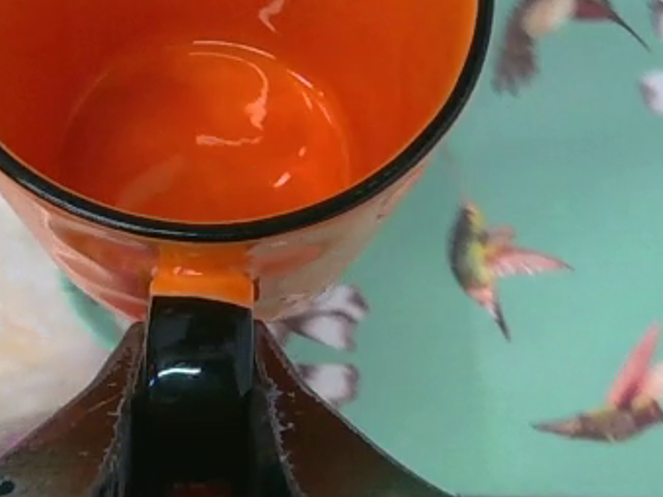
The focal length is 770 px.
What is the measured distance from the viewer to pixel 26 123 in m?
0.14

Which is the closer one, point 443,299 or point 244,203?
point 244,203

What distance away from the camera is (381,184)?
0.365 ft

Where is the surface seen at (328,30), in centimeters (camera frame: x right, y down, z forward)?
(-0.1, -4.6, 16.2)

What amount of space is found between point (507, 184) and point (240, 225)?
0.23 metres

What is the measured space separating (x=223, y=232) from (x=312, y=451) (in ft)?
0.10

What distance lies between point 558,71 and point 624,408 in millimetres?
144

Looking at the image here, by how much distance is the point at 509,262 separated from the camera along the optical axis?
32.2 centimetres

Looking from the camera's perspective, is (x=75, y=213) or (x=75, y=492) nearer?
(x=75, y=492)

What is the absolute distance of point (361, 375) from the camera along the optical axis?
31.2 cm

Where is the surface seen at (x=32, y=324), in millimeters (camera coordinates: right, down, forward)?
(-115, 29, 281)

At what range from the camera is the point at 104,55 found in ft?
0.55

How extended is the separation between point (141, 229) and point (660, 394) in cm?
30.0

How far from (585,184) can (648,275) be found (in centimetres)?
4.8

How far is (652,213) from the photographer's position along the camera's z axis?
336mm

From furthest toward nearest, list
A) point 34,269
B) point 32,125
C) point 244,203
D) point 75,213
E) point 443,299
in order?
point 443,299, point 34,269, point 244,203, point 32,125, point 75,213

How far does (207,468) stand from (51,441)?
30 millimetres

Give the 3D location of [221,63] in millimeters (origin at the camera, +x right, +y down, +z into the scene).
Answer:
(-26, -44, 178)

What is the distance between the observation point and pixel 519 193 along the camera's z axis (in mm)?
321

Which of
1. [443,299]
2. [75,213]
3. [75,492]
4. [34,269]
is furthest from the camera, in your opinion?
[443,299]

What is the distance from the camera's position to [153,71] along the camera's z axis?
0.17 metres

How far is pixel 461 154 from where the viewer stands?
314mm

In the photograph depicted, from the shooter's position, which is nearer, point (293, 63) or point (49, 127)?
point (49, 127)
